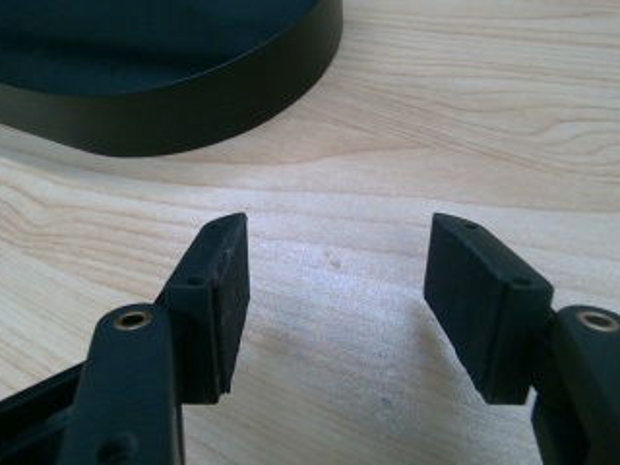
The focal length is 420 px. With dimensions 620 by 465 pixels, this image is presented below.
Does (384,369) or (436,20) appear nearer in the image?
(384,369)

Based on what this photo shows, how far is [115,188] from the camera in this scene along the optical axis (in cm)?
15.2

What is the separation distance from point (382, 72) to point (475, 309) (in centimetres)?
12.0

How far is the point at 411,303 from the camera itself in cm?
11.7

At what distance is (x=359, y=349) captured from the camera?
0.367 ft

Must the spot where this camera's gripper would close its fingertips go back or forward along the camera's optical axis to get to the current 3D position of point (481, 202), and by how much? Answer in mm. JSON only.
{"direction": "forward", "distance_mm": 20}

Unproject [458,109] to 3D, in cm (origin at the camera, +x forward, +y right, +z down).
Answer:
(15.5, 5.4, -4.5)

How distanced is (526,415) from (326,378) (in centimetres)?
4.8

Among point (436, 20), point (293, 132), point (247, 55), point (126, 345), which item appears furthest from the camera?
point (436, 20)

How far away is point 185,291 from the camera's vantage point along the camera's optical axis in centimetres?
7.0

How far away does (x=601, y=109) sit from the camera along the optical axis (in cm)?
14.8

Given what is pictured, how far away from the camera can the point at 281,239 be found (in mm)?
133

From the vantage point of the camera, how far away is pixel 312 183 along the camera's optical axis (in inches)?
5.65

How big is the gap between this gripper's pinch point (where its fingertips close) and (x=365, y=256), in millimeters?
17

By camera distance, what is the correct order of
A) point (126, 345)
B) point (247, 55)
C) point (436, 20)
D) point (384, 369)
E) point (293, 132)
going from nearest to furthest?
point (126, 345), point (384, 369), point (247, 55), point (293, 132), point (436, 20)

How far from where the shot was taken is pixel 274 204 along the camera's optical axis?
0.460 feet

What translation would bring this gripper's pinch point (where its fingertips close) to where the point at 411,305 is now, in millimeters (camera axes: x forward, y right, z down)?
(5, 21, 14)

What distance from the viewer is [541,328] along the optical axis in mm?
72

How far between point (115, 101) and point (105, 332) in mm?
97

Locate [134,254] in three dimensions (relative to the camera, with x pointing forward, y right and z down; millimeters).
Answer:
(135, -57, 7)

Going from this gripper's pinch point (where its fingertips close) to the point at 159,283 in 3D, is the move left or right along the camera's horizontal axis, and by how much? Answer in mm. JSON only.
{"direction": "left", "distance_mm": 53}

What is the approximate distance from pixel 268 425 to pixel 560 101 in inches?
5.78

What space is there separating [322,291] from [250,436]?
4.2cm

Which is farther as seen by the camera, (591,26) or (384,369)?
(591,26)

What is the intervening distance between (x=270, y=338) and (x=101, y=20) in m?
0.193

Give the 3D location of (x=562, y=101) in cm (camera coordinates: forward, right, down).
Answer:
(15.2, 9.1, -4.7)
